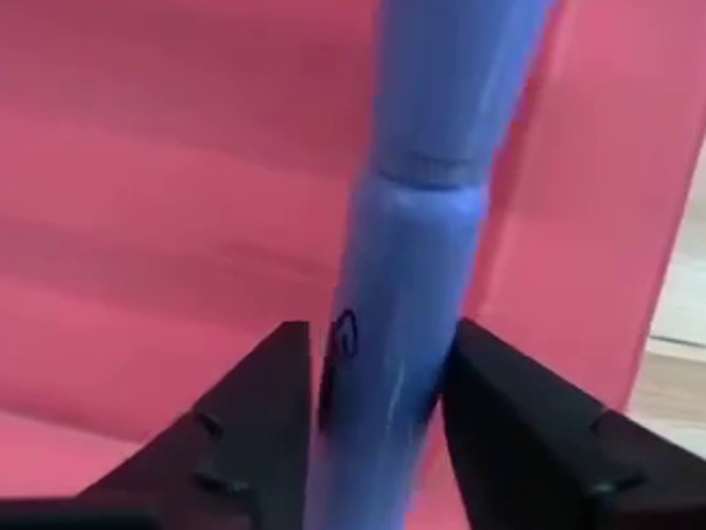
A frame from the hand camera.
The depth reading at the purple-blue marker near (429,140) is 81 millimetres.
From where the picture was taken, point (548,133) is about 179 millimetres away.
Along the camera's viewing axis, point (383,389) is 94 millimetres out.
